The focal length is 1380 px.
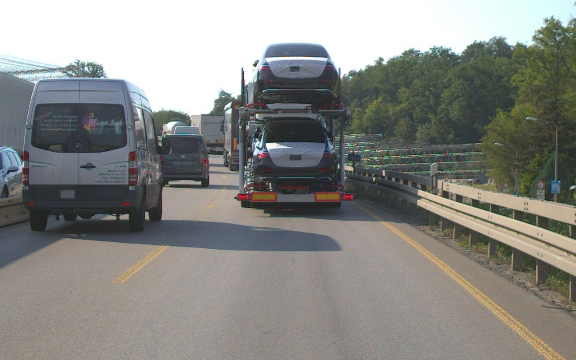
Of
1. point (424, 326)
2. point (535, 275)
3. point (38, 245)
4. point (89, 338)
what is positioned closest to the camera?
point (89, 338)

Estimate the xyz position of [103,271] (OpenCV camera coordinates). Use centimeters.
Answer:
(-216, 107, 1629)

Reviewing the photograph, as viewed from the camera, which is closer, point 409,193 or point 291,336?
point 291,336

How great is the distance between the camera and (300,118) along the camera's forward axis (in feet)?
108

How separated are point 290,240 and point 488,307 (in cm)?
912

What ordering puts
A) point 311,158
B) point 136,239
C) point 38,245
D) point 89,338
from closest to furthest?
1. point 89,338
2. point 38,245
3. point 136,239
4. point 311,158

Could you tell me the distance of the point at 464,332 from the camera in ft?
36.6

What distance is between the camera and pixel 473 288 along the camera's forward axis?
14.5 m

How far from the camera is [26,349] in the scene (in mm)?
10269

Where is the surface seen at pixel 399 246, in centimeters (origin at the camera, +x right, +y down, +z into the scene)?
(167, 98, 2071)

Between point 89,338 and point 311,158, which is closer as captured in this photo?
point 89,338

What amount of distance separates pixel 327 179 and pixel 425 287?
48.9ft

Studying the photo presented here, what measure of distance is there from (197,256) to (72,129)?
501 centimetres

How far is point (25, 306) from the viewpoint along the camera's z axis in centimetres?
1286

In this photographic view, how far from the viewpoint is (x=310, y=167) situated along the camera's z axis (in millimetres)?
29058

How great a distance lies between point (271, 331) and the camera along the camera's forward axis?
36.5ft

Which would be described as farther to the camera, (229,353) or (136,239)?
(136,239)

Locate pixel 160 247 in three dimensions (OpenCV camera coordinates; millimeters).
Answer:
(-1849, 969, 20020)

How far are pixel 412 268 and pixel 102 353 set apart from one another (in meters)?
7.32

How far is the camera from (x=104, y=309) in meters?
12.6

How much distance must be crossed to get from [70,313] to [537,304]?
4363mm

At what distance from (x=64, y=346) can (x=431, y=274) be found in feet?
21.9

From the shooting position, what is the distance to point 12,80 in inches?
1834
